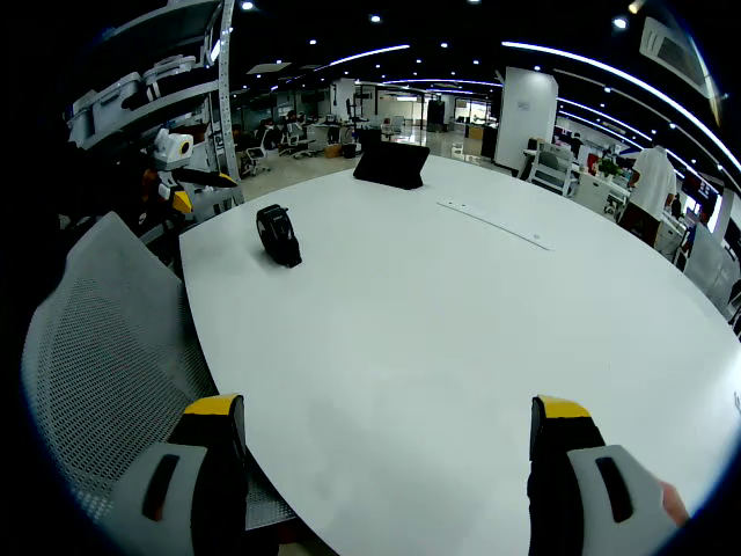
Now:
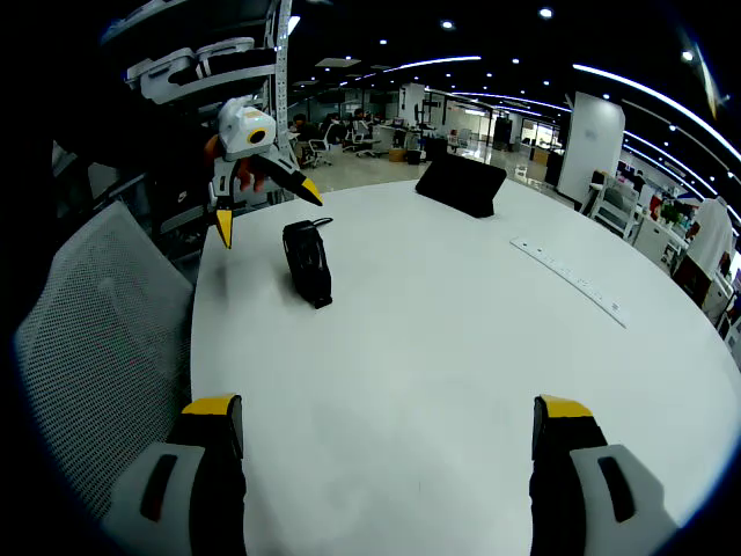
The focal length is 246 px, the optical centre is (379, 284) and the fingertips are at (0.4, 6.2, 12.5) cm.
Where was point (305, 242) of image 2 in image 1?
[276, 216]
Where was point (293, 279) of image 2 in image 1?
[268, 253]
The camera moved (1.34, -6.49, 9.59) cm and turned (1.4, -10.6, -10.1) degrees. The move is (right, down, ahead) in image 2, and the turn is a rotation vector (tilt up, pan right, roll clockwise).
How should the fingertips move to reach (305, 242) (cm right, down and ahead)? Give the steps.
Same point in image 1: (276, 216)
Lens distortion: too large to triangulate
Depth ≈ 28.2 cm
Right of the camera ≈ -9.0 cm
Down from the camera ≈ -5.0 cm
Offset = (right, down, depth) − fingertips = (-9.0, -5.0, 28.2) − (0.4, 6.2, 12.5) = (-9.4, -11.2, 15.7) cm
Between the fingers? no
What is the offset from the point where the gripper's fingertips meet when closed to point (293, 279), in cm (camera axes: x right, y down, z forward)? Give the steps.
Same point in image 1: (268, 253)
Lens distortion: too large to triangulate
Depth ≈ 32.9 cm
Right of the camera ≈ -12.1 cm
Down from the camera ≈ -0.7 cm
Offset = (right, down, depth) − fingertips = (-12.1, -0.7, 32.9) − (0.4, 6.2, 12.5) = (-12.5, -6.9, 20.4) cm
Between the fingers? no
